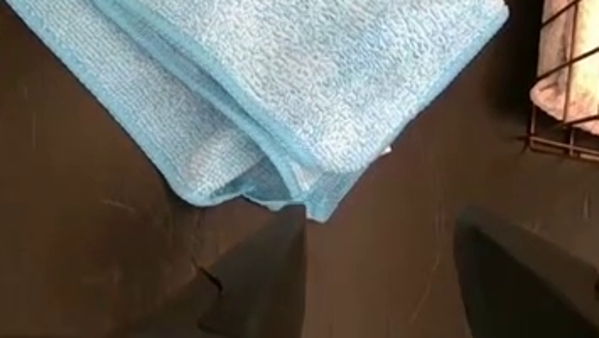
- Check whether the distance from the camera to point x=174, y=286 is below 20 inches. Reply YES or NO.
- YES
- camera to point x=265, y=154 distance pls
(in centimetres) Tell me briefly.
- The camera is separated from point x=265, y=154 by 21.3 centimetres.
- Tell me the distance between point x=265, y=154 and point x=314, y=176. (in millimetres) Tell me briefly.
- The real-world distance between point x=265, y=154 and point x=314, y=176 is approximately 21 millimetres.
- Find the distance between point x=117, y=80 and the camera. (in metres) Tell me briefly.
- In this image, the depth of point x=117, y=80 is roughly 0.216 metres.
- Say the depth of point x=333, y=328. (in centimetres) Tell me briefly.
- Relative to the camera, point x=333, y=328 sits at a depth of 24.2 centimetres.
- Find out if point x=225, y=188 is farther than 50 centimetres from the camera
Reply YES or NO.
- NO
